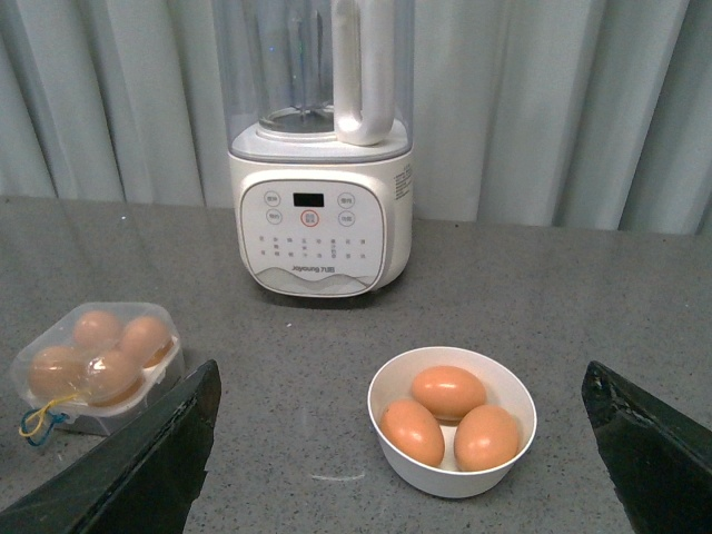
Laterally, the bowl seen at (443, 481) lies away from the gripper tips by 49 mm right.
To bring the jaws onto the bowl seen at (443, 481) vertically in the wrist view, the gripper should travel 194 mm down.
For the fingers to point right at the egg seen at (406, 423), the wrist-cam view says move down.
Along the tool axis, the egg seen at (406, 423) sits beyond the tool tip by 144 mm.
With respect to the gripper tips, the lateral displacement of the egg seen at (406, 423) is 27 mm right.
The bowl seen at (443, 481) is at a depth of 290 mm.
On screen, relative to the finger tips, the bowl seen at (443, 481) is lower.
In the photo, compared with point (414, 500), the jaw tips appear higher.
